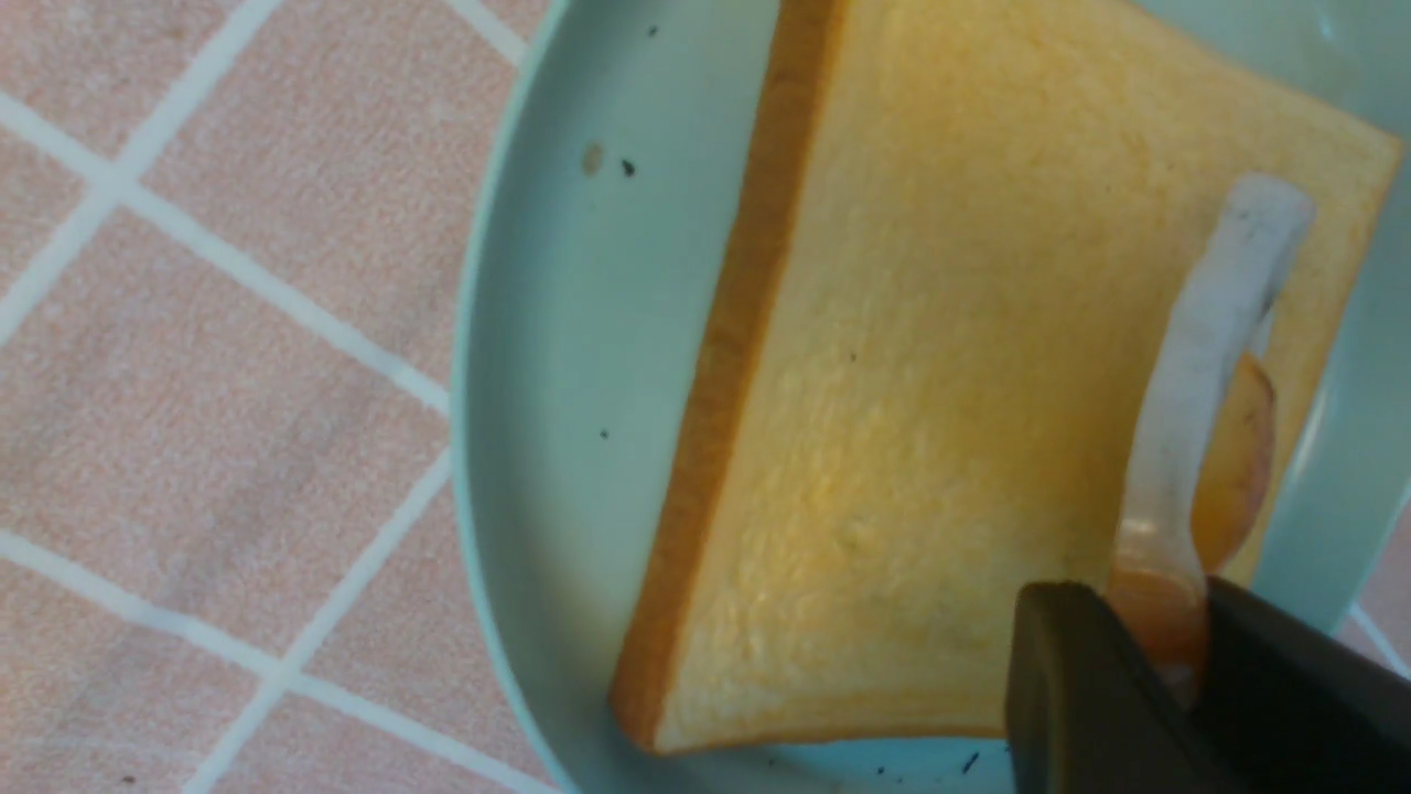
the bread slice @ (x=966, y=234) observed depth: 13.4 cm
